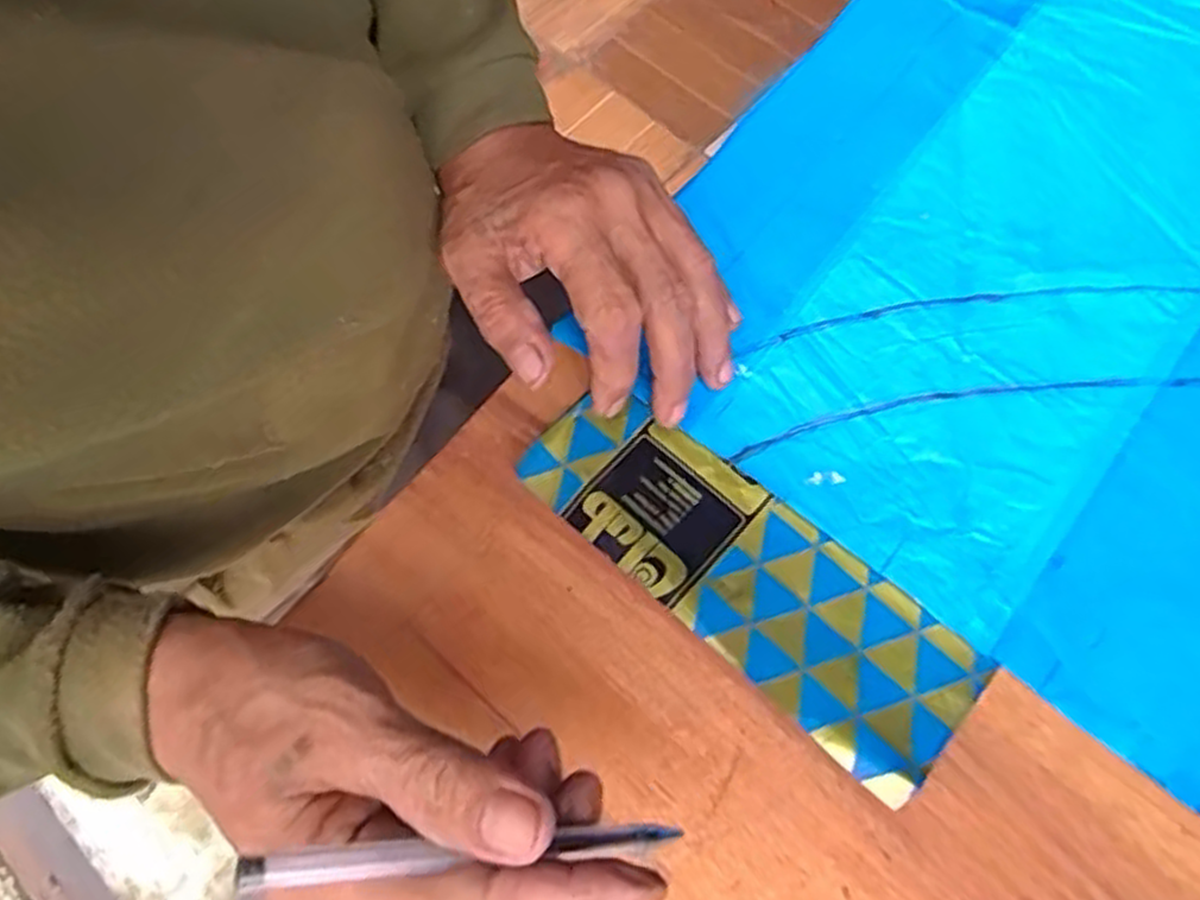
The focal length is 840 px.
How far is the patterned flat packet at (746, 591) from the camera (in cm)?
35.6
